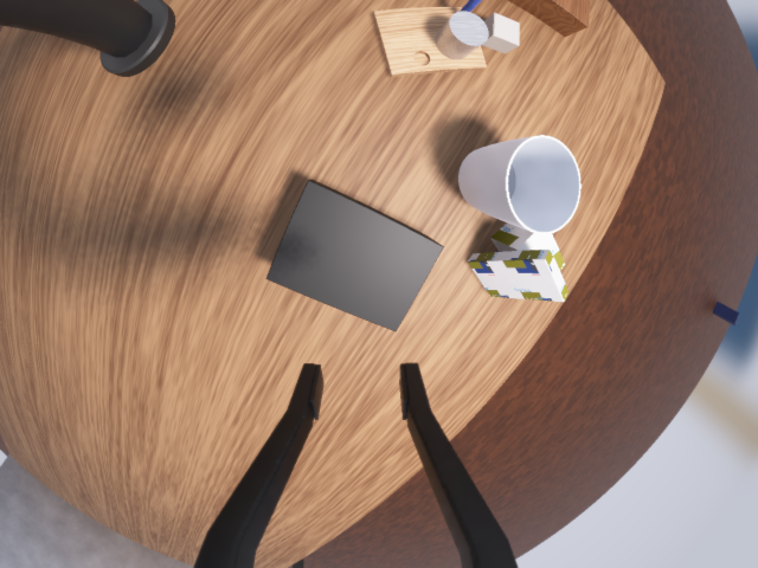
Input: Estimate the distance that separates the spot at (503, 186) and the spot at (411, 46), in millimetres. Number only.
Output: 159
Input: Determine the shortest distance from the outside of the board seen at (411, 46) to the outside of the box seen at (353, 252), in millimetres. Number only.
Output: 117
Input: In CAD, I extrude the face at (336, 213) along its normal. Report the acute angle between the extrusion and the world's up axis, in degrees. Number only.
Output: 0
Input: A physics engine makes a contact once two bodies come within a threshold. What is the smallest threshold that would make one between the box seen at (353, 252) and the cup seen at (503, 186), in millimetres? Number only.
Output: 49
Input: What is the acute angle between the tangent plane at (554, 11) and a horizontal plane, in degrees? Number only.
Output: 89
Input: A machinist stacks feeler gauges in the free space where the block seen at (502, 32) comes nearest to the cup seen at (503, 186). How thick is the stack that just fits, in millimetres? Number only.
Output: 108
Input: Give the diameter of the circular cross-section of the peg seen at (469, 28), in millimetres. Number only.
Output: 36
